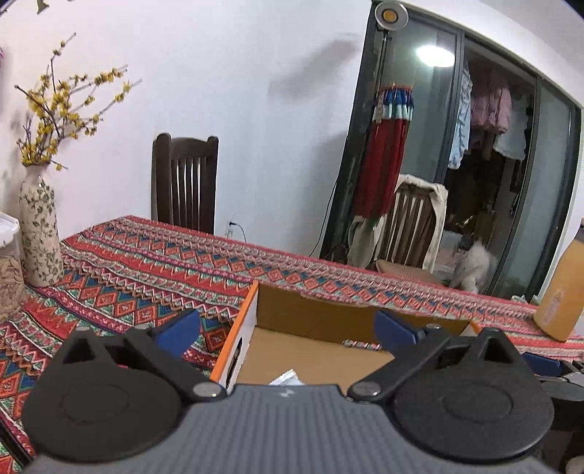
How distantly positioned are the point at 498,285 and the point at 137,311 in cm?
277.8

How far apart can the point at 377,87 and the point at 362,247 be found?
1.09 m

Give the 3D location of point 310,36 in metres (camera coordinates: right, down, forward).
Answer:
(0.155, -1.449, 1.506)

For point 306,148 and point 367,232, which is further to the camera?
point 306,148

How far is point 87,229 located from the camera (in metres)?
0.51

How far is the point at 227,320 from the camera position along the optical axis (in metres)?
0.36

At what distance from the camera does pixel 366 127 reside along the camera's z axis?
4.972ft

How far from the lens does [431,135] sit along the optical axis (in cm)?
174.6

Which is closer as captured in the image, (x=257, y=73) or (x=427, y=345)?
(x=427, y=345)

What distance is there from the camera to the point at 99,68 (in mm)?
390

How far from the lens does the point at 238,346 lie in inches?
10.80

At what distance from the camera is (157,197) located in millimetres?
770

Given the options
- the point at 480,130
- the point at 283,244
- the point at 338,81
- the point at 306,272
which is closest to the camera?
the point at 306,272

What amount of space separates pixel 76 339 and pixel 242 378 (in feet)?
0.78

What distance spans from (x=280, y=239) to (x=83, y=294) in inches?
66.97

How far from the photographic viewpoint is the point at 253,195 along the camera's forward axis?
6.247 feet

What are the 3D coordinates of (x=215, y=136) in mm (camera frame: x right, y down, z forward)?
(-303, -449, 1057)

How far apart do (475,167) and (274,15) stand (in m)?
3.19

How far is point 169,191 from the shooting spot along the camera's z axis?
785 mm

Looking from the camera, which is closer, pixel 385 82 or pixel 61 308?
pixel 61 308

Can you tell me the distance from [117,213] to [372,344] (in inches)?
26.70

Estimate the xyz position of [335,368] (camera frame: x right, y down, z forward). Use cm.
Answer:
(6.0, 15.8, 31.7)

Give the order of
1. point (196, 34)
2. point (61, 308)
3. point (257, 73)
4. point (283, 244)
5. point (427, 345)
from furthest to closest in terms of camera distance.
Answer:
point (283, 244) > point (257, 73) > point (196, 34) > point (61, 308) > point (427, 345)
